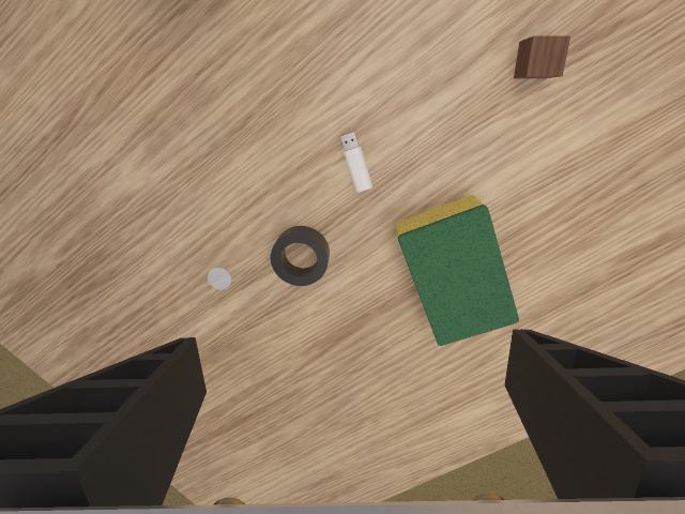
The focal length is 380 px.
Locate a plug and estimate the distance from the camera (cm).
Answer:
(355, 162), 30.5 cm

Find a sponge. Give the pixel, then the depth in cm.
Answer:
(458, 270), 30.4 cm

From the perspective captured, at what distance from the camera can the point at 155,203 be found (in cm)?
33.7

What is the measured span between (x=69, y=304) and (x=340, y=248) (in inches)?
11.11

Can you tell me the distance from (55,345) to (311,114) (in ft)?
1.192

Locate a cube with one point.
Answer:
[542, 57]

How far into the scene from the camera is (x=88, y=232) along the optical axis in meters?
0.351

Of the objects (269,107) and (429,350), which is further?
(429,350)

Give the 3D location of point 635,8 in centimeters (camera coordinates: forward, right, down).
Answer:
(26.5, 20.5, -17.4)

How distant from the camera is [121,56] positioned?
0.293 meters

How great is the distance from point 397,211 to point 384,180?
29mm

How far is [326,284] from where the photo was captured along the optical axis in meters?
0.359

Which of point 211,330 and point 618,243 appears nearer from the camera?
point 618,243

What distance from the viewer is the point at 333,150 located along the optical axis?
1.023 feet

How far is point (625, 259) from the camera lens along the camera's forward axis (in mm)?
335

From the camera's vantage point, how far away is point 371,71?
28.8 cm

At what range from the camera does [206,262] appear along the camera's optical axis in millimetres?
356

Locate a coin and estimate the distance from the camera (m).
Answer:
[219, 278], 0.360 m

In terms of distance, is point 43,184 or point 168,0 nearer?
point 168,0

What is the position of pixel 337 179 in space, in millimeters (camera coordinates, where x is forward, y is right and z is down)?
(321, -4, -66)

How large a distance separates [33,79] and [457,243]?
361mm
